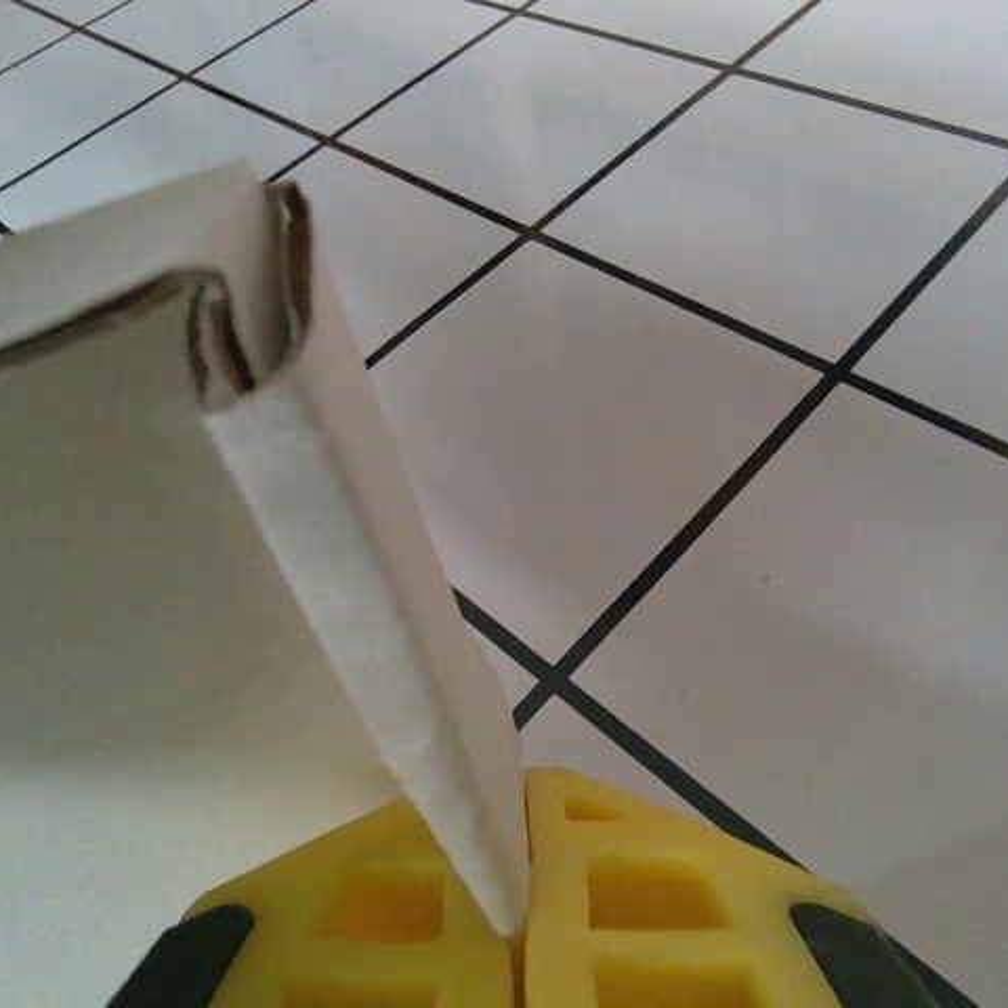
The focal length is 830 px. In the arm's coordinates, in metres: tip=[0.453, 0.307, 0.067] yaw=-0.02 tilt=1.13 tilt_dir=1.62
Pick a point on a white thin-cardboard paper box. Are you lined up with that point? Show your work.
White thin-cardboard paper box: at (112, 593)
Going straight down, the gripper lands at: (515, 818)
Error right in the picture: about -0.027 m
Error up in the picture: about 0.006 m
Picture right, in the arm's axes = (cos(yaw), sin(yaw)) = (cos(-0.02), sin(-0.02)) = (1.000, -0.020)
Picture up, in the arm's axes = (-sin(yaw), cos(yaw)) = (0.020, 1.000)
Move = error right * picture right + error up * picture up = -0.027 * (1.000, -0.020) + 0.006 * (0.020, 1.000) = (-0.027, 0.007) m
New position = tip + move = (0.453, 0.307) + (-0.027, 0.007) = (0.426, 0.314) m
Distance to move = sqrt((-0.027)^2 + 0.007^2) = 0.028 m
Lined up (within 0.02 m)? 0.028 >= 0.02, so no
